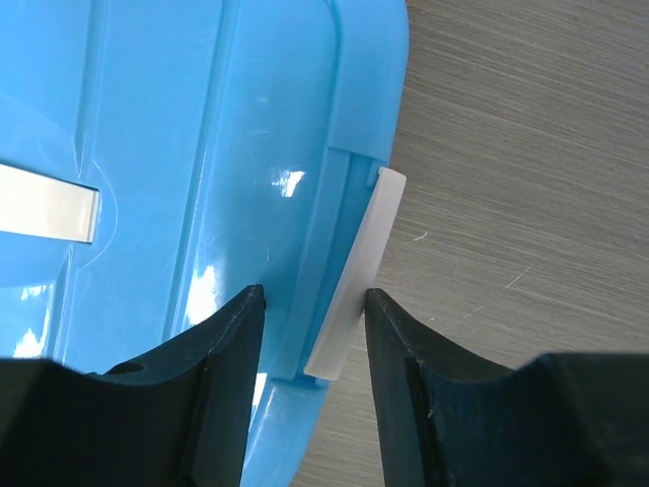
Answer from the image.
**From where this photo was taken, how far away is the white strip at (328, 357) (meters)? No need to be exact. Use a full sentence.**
From where the picture was taken, the white strip at (328, 357) is about 0.15 m away.

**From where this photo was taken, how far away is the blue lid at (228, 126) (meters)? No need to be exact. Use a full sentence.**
From where the picture was taken, the blue lid at (228, 126) is about 0.14 m away.

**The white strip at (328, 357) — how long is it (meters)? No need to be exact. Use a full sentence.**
The longest side of the white strip at (328, 357) is approximately 0.08 m.

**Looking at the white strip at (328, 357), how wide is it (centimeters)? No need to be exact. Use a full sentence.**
The white strip at (328, 357) is roughly 1 cm across.

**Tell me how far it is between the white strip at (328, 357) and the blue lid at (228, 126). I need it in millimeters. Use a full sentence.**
The white strip at (328, 357) and the blue lid at (228, 126) are 91 mm apart.

